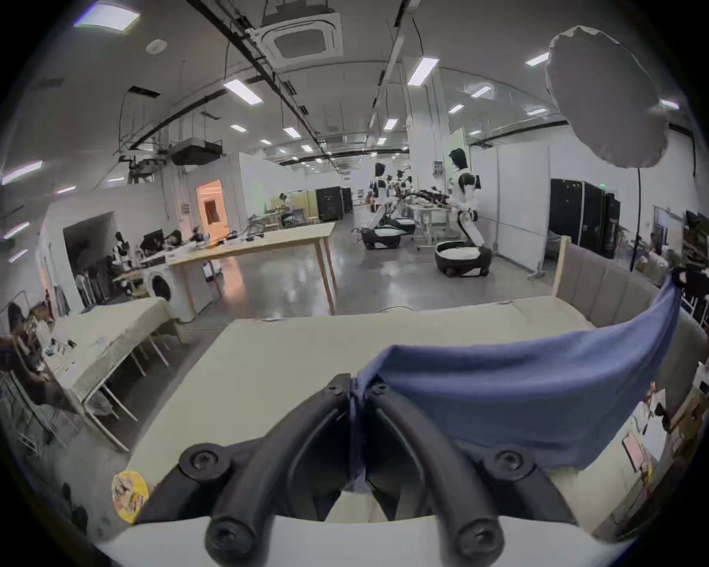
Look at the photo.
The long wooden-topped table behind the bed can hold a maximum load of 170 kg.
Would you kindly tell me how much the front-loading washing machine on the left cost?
I'm sorry, but the photo doesn't show what the washing machine cost.
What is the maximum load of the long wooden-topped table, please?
170 kg
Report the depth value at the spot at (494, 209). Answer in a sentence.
It's roughly 2.76 m from the lens.
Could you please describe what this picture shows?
A robotic gripper holds one end of a blue cloth stretched over a bed with a pale cover, in a large, brightly lit indoor workspace with tables, a washing machine and several black-and-white robots.
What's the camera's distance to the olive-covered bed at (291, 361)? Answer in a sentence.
I'd estimate 0.77 m.
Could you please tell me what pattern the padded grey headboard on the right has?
The headboard has vertical lines that divide it into upright padded panels.
